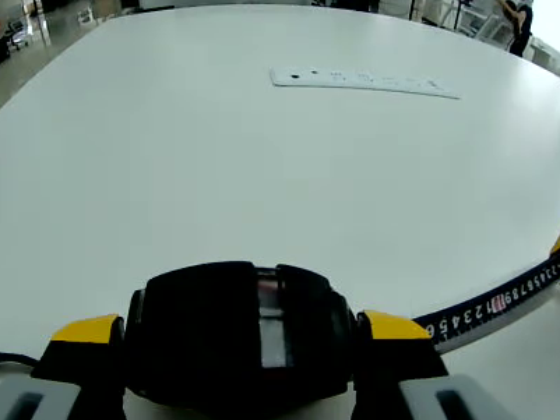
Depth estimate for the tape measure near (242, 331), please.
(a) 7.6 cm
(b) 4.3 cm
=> a
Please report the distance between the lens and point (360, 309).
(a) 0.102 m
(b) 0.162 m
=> b
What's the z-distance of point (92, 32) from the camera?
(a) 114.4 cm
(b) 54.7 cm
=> b
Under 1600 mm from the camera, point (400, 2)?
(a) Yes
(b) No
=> b
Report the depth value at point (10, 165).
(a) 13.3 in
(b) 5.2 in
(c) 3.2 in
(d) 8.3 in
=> d
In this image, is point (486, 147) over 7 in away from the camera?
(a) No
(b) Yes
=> b
